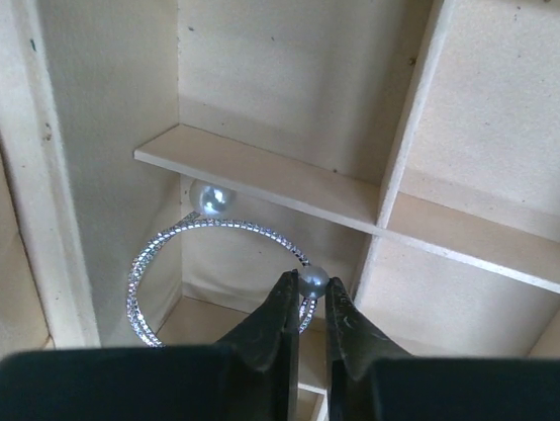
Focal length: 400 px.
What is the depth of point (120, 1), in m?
0.103
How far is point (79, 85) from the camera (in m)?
0.098
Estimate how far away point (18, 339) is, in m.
0.127
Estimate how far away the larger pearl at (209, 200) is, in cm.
15.2
